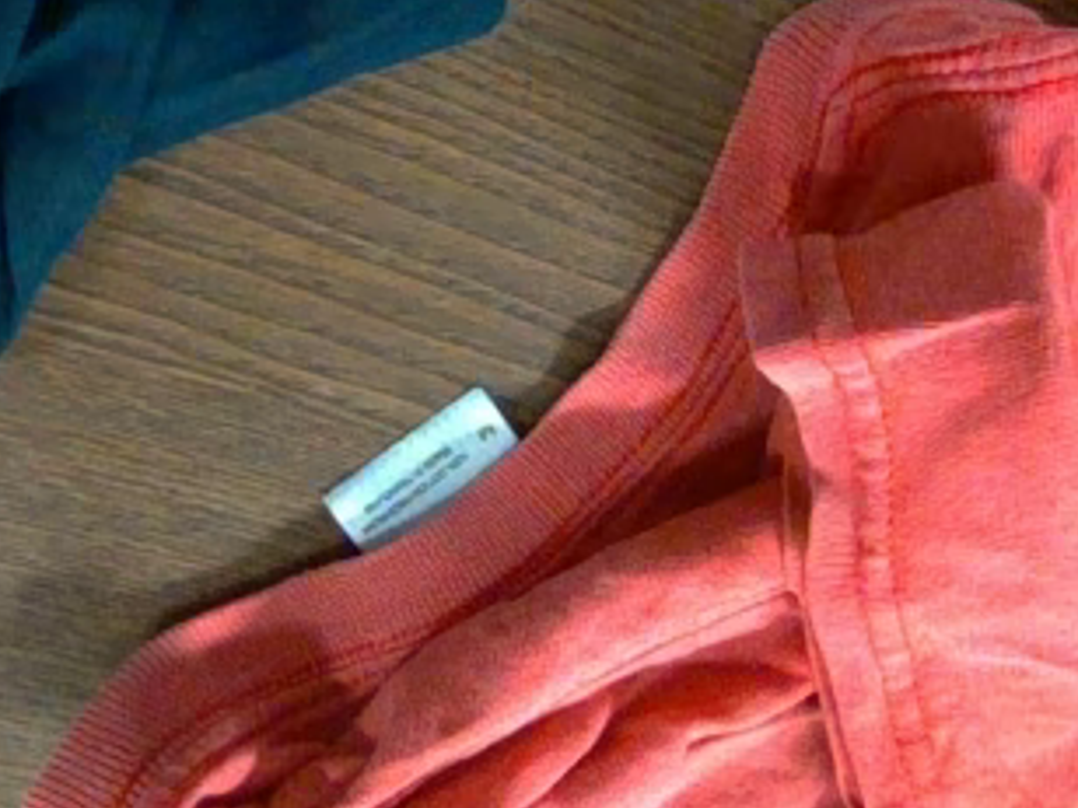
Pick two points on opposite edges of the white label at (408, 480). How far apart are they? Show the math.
Physical span ≈ 3.5 cm
Edge pixels: (339, 530), (504, 412)
Span in pixels = √((504 - 339)² + (530 - 412)²) = 203 px
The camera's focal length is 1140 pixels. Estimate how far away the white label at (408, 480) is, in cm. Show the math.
Distance from the camera = focal length × physical span / span in pixels = 1140 × 3.5 / 203 = 19.7 cm
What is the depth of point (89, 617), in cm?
18.8
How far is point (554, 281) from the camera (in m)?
0.19
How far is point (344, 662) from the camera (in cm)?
19.6
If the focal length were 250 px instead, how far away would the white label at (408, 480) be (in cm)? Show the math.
Distance from the camera = focal length × physical span / span in pixels = 250 × 3.5 / 203 = 4.3 cm
